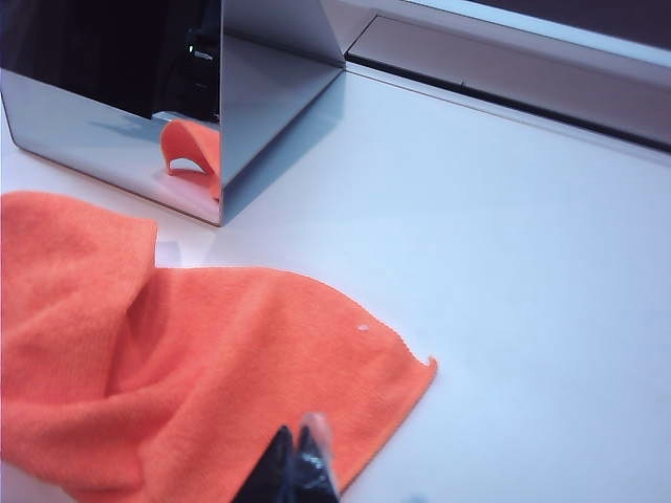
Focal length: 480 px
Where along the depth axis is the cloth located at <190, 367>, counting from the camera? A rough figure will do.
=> 27 cm
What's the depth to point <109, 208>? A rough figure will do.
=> 35 cm
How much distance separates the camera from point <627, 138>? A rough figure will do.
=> 41 cm
